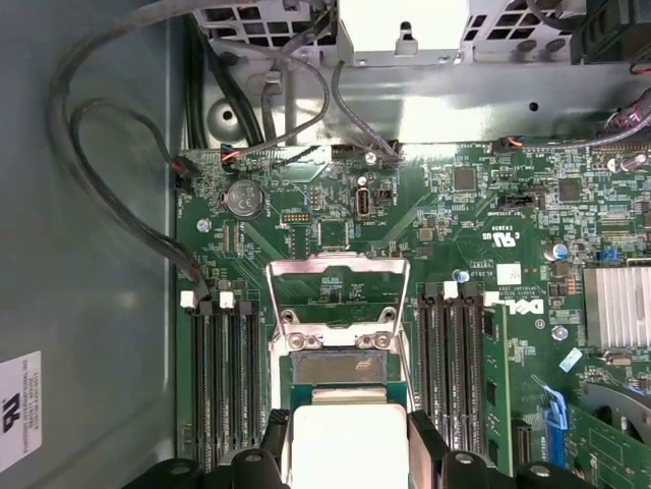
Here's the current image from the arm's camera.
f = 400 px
Can you tell how far the spot at pixel (x=192, y=56) is from the camera?

24.8 cm

Identify the one closer to the camera: the spot at pixel (x=537, y=422) or the spot at pixel (x=111, y=168).

the spot at pixel (x=111, y=168)

How far does the camera sit from the spot at pixel (x=192, y=378)?

21.7 cm

